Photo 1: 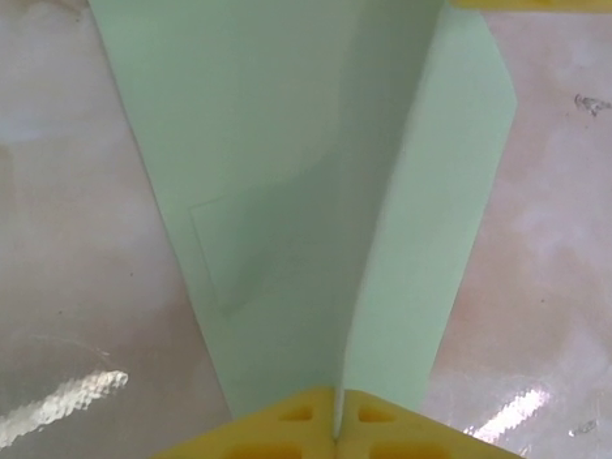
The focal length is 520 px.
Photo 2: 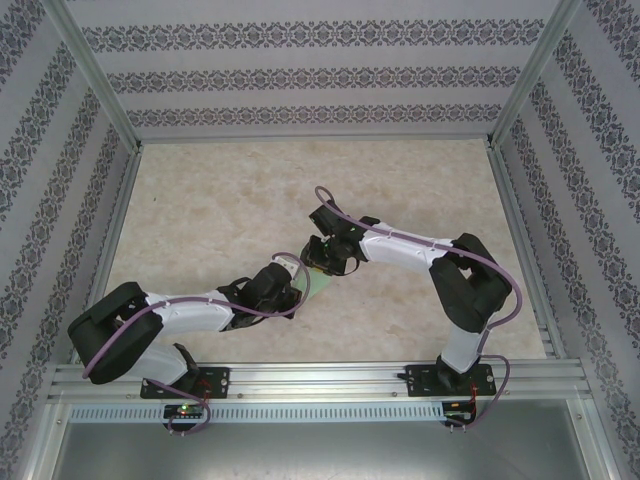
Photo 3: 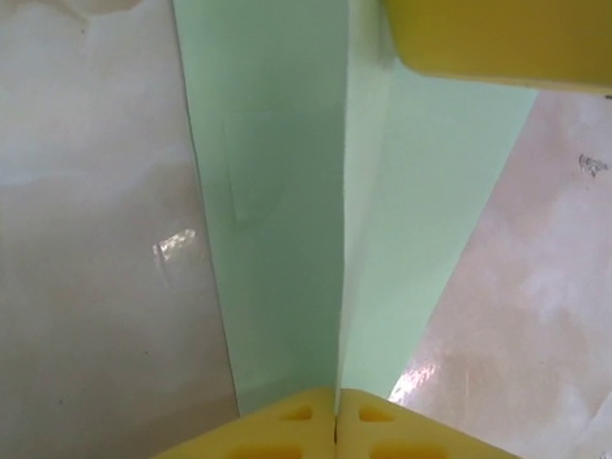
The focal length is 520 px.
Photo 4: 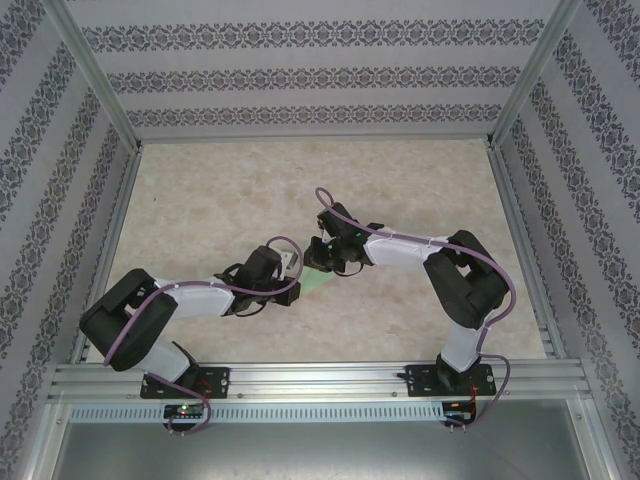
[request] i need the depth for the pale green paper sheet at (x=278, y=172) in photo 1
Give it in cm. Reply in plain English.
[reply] From where the picture was taken, the pale green paper sheet at (x=278, y=172) in photo 1 is about 11.7 centimetres away.
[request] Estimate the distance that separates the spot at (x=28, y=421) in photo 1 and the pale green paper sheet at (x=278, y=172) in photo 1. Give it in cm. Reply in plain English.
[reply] The segment joining the spot at (x=28, y=421) in photo 1 and the pale green paper sheet at (x=278, y=172) in photo 1 has a length of 6.9 centimetres.
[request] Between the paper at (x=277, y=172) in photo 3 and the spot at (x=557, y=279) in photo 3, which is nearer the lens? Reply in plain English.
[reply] Looking at the spot at (x=557, y=279) in photo 3 and the paper at (x=277, y=172) in photo 3, the camera sits closer to the paper at (x=277, y=172) in photo 3.
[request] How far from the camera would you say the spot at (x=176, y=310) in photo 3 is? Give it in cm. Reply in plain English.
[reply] The distance from the camera to the spot at (x=176, y=310) in photo 3 is 9.3 centimetres.
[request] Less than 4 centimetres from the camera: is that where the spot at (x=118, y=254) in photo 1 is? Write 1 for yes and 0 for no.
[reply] 0
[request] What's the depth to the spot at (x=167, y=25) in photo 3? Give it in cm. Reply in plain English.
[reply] Seen from the camera, the spot at (x=167, y=25) in photo 3 lies at a depth of 9.7 centimetres.
